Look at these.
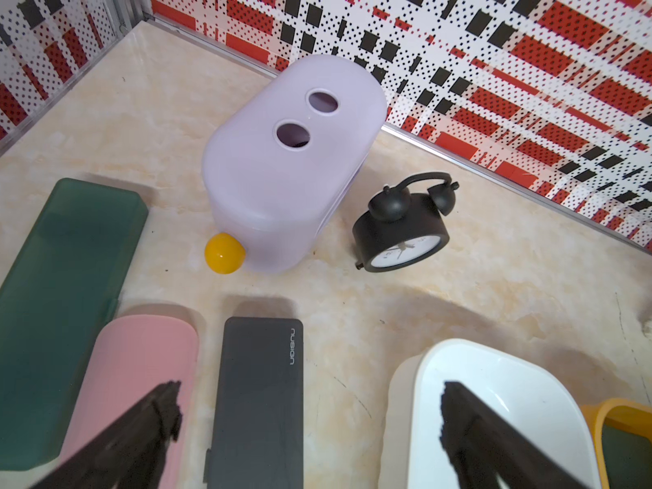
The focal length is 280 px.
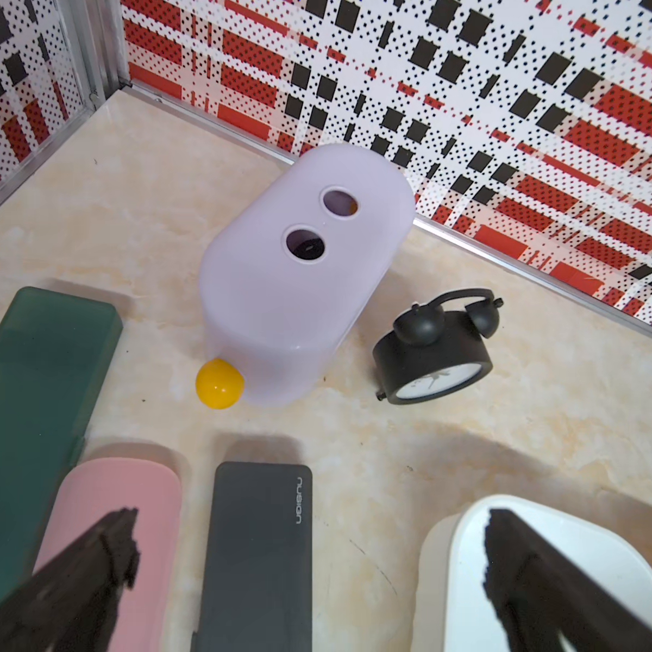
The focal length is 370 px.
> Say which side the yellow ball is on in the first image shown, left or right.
Left.
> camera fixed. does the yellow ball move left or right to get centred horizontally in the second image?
Right.
